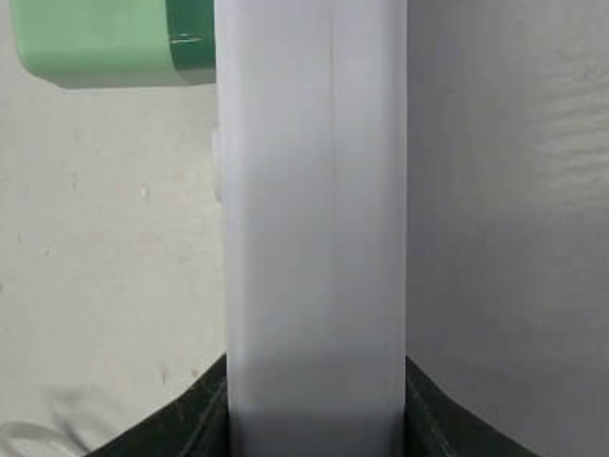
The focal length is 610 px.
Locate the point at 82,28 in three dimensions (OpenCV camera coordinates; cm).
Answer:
(-4.3, -3.8, 12.3)

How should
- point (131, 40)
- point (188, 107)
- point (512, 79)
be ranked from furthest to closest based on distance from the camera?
point (188, 107) > point (512, 79) > point (131, 40)

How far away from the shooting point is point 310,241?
0.313 ft

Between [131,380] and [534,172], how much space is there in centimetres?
16.4

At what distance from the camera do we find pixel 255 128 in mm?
95

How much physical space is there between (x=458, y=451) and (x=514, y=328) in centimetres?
7.7

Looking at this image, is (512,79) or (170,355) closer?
(512,79)

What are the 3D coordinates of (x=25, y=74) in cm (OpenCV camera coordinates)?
(-11.2, -6.1, 25.2)

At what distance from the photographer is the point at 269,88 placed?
94mm

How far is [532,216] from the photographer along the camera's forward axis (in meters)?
0.148

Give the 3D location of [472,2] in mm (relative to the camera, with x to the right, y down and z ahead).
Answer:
(42, -56, 155)

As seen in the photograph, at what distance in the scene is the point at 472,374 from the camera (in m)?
0.158

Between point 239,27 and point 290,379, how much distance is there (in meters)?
0.055

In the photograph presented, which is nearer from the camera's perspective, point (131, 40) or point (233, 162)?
point (233, 162)

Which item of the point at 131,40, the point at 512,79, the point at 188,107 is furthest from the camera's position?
the point at 188,107

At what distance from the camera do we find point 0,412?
0.279 metres

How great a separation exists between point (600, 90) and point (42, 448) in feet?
0.843

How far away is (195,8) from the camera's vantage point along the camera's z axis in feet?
0.388

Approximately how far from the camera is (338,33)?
93mm

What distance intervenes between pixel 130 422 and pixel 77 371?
0.034 meters

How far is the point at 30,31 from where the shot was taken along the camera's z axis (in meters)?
0.124

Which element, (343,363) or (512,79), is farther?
(512,79)

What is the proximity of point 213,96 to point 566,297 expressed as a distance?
0.124m
